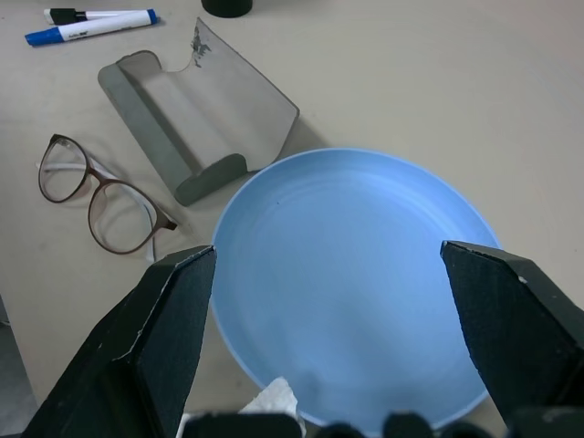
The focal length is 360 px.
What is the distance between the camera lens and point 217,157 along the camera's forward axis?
27.0 centimetres

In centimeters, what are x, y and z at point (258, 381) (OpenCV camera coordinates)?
(-1.3, 7.7, 17.1)

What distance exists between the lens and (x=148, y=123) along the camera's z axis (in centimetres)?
27.5

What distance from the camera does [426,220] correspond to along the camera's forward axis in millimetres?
255

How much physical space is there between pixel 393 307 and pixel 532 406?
0.509ft

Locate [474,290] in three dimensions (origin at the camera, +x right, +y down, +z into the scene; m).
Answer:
(0.046, 0.017, 0.087)

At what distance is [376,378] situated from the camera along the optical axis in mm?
194

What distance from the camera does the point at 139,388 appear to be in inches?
2.39

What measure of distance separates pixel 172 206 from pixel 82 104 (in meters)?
0.134

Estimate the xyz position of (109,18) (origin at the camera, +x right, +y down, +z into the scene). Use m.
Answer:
(-0.165, -0.189, 0.333)

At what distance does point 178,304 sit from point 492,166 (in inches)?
11.48

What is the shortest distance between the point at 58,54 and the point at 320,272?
314 millimetres

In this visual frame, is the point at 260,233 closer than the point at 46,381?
No

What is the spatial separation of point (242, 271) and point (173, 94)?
6.88 inches

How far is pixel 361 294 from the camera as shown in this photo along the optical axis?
224 mm

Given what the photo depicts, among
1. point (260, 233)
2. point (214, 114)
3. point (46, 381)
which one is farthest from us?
point (214, 114)

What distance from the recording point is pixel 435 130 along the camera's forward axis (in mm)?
305

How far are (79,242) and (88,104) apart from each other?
132 mm

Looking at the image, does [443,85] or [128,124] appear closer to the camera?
[128,124]

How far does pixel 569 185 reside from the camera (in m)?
0.284

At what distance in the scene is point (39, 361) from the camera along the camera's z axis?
189 mm

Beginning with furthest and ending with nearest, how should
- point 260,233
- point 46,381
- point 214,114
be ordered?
point 214,114, point 260,233, point 46,381
